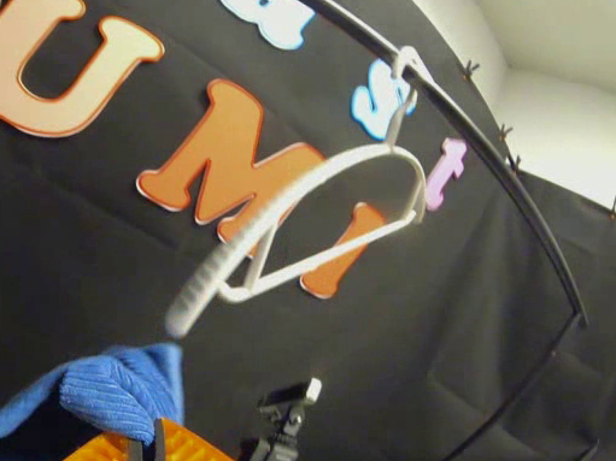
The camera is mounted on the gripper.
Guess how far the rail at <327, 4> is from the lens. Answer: roughly 24.8 centimeters
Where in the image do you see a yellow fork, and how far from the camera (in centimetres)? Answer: no yellow fork visible
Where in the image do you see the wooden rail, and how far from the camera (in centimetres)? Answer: no wooden rail visible
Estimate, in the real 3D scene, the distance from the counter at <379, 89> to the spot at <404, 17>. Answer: not visible
